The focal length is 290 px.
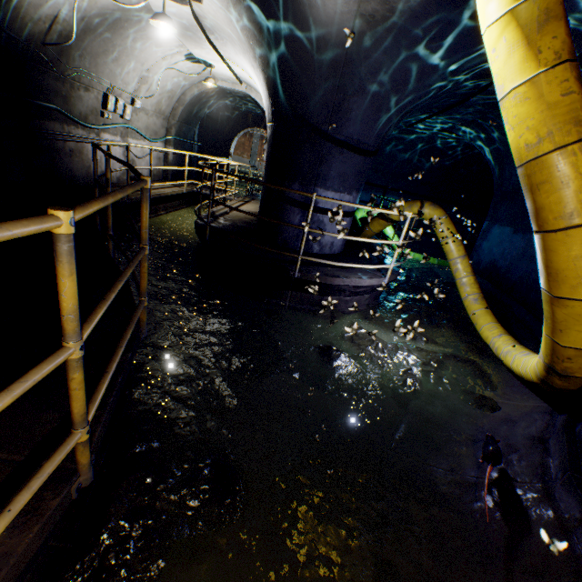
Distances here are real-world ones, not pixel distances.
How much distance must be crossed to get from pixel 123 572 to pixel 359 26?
5.99m

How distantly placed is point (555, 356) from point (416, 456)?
158 centimetres

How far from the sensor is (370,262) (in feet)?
21.3

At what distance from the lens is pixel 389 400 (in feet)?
12.7

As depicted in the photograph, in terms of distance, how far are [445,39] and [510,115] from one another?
3.19 m

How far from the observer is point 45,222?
2.86ft

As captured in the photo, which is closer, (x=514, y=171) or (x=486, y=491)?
(x=486, y=491)

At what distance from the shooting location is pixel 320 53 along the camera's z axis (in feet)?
14.3

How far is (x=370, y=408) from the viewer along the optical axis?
3.66 metres

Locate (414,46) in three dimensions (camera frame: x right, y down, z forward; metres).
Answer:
(1.76, -3.50, 4.17)

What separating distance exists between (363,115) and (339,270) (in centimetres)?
271

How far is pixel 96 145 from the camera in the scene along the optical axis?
4055mm

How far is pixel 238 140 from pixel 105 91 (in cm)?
2445

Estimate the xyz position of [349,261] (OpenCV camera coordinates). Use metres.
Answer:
(1.24, -0.63, 6.16)

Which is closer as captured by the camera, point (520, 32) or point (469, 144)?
point (520, 32)

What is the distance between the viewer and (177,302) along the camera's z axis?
5055 millimetres

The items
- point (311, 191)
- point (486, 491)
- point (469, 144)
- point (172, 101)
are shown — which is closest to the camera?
point (486, 491)

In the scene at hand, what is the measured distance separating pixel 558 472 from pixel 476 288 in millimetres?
4268

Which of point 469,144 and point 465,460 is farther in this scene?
point 469,144

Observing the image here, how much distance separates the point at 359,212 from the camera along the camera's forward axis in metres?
11.2

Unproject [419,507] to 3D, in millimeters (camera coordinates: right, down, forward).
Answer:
(1094, 1844, 2475)

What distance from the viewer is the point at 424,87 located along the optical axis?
5.05 m

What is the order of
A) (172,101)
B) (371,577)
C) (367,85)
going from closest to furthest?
(371,577), (367,85), (172,101)
